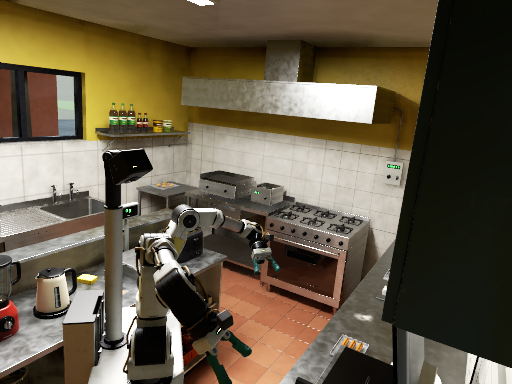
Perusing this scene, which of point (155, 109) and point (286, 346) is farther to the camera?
point (155, 109)

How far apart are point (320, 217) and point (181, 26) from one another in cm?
241.5

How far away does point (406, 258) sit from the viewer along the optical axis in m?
0.568

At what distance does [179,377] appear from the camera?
3.617 feet

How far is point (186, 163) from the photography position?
542.5 cm

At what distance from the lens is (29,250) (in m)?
2.099

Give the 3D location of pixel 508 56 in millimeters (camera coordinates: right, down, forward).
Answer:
(313, -168, 465)

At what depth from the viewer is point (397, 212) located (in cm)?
398.5

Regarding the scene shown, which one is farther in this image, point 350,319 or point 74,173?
point 74,173

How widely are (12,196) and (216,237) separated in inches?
97.66

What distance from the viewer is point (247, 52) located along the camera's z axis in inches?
182.35

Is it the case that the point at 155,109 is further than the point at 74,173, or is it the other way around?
the point at 155,109

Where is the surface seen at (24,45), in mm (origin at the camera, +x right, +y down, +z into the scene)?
(-2044, -1294, 3309)

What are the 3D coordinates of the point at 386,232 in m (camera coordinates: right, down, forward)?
(1.420, 0.441, 4.079)

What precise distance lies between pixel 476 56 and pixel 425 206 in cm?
20.8

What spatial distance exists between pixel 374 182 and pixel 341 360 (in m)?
2.761

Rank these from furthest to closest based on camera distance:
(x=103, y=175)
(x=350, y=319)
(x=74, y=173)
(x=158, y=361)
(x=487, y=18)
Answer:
(x=103, y=175)
(x=74, y=173)
(x=350, y=319)
(x=158, y=361)
(x=487, y=18)

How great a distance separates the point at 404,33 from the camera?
3091 mm

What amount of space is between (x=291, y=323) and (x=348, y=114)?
6.708 ft

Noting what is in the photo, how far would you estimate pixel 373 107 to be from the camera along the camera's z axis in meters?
3.223

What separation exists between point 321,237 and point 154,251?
2.954 meters

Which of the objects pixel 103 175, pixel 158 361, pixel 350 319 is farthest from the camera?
pixel 103 175

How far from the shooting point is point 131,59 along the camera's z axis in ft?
14.075
